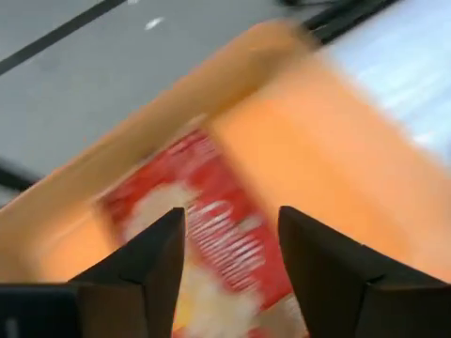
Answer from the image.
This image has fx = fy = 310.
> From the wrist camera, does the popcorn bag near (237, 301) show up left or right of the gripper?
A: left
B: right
B: right
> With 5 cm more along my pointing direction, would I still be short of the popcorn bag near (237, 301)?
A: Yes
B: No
A: Yes
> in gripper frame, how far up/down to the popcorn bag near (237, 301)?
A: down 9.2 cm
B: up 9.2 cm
A: down 9.2 cm
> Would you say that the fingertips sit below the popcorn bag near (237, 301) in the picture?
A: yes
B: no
B: no
